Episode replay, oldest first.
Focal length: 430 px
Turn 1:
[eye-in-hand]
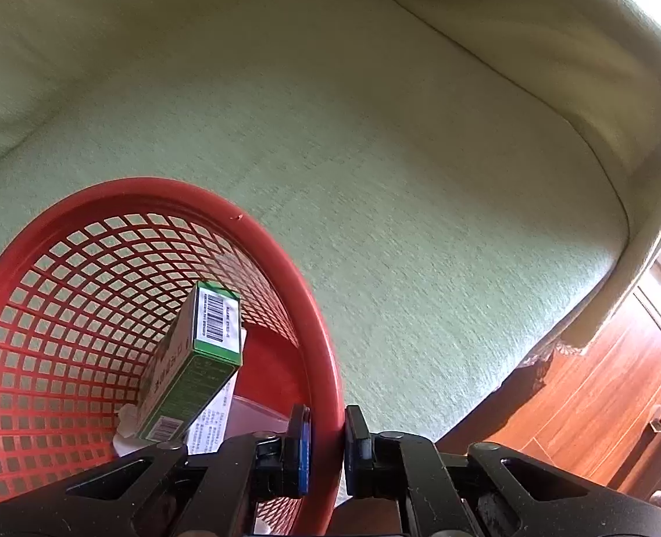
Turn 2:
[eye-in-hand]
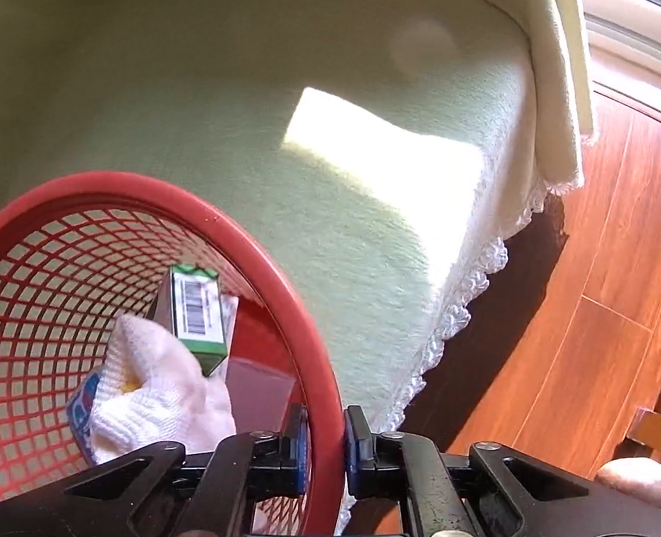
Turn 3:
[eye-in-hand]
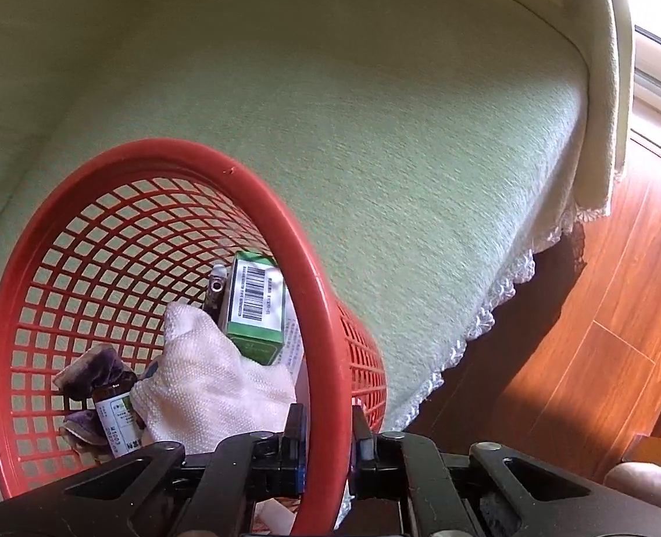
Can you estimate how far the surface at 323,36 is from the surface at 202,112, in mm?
148
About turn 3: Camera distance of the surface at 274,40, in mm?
426
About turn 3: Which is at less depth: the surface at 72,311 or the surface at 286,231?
surface at 286,231
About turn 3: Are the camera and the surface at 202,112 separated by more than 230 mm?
yes
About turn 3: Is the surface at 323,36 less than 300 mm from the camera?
no
